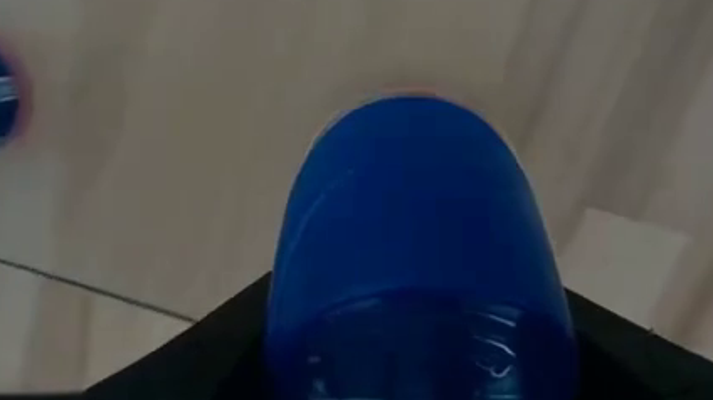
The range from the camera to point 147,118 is 0.167 metres.
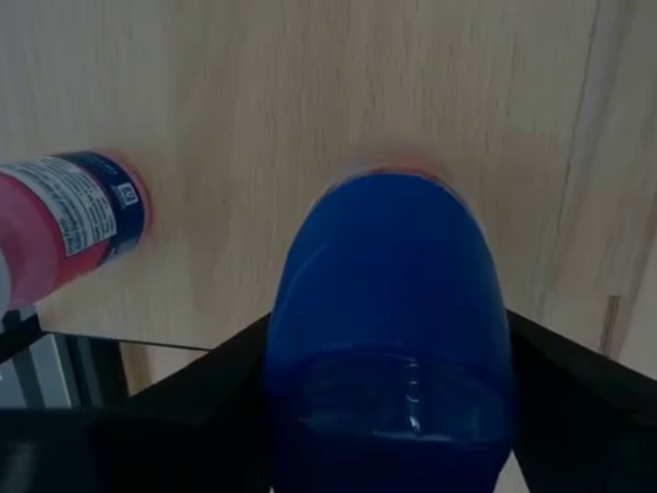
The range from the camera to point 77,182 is 0.135 metres.
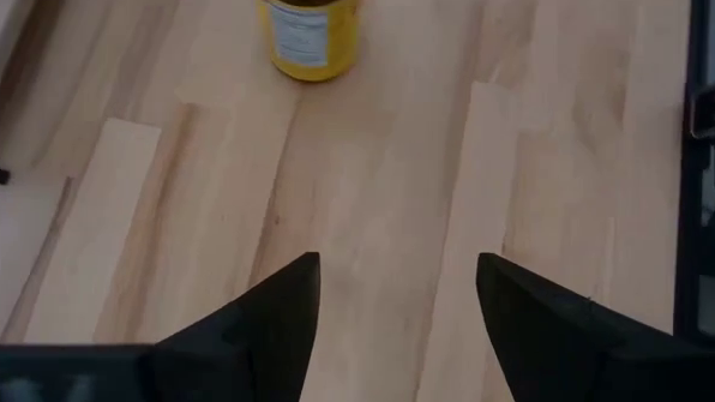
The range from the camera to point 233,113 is 0.308 metres.
